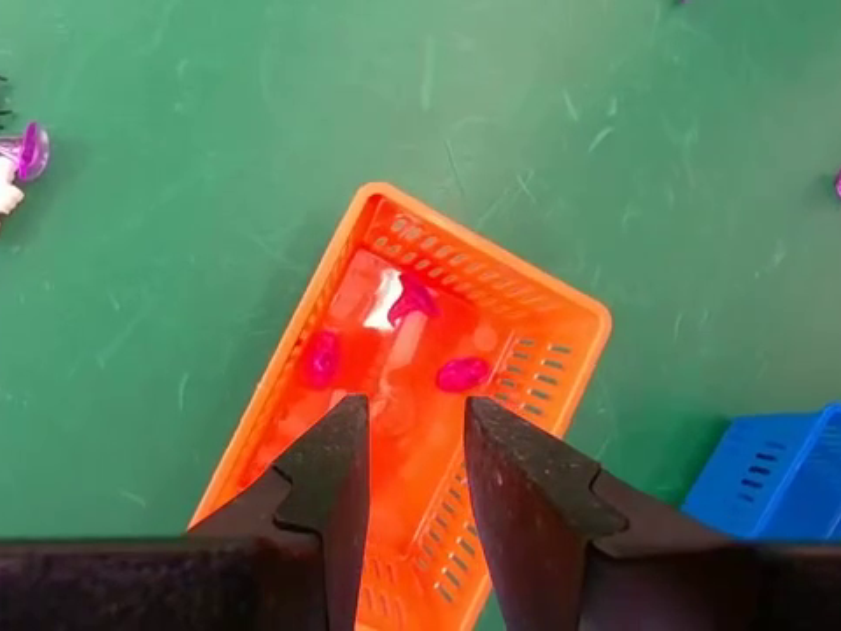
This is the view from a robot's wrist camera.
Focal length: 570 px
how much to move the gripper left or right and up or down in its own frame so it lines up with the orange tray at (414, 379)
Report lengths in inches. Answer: 0.4 to the right, 2.4 down
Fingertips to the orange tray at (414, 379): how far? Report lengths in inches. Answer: 6.2
